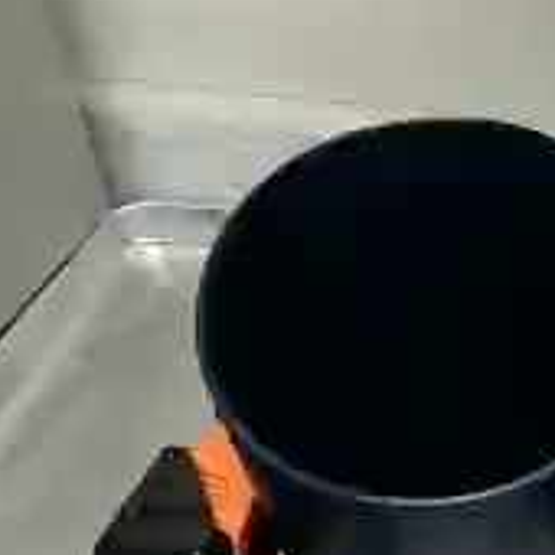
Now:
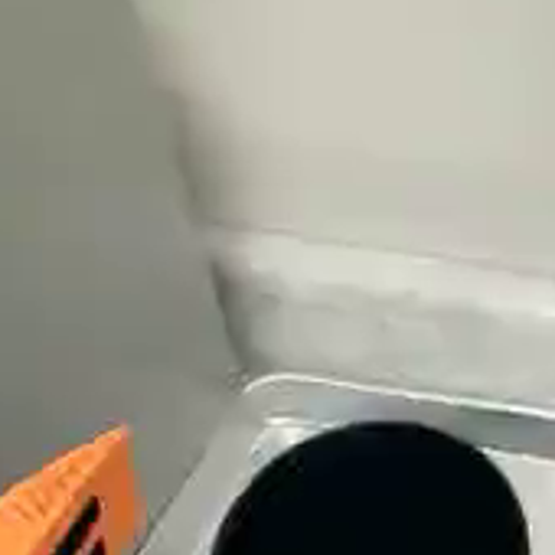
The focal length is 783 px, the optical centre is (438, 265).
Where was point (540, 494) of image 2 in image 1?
hidden
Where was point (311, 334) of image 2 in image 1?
[163, 161]
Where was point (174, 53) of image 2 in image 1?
out of view
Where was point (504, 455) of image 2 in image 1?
hidden
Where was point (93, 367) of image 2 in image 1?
out of view
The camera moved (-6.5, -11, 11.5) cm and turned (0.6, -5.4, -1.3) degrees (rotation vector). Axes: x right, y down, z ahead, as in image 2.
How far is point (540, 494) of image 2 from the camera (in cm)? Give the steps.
Same point in image 1: hidden, so can't triangulate
Depth by eye: about 42.0 cm
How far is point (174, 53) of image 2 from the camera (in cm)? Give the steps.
Same point in image 1: out of view, so can't triangulate
Depth by eye: about 40.7 cm
